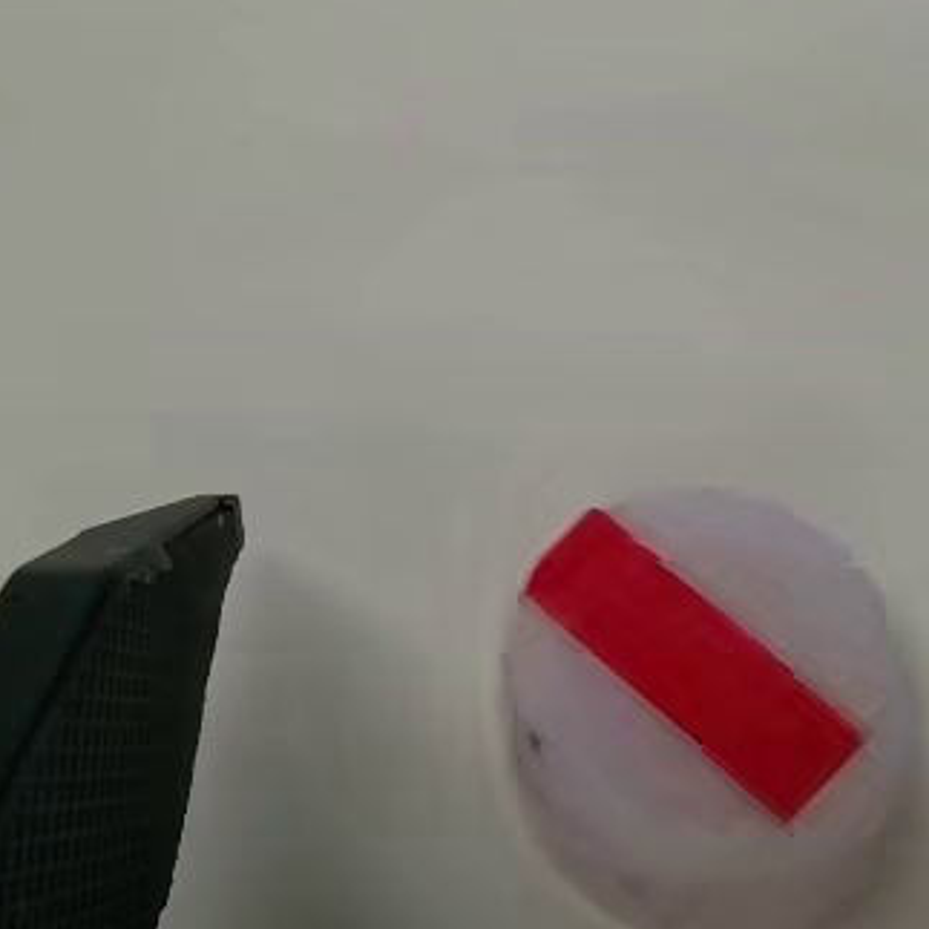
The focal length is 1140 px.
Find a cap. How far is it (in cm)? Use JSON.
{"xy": [700, 714], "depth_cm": 9.0}
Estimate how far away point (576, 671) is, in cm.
9.5
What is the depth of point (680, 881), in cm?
9.2
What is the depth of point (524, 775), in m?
0.100
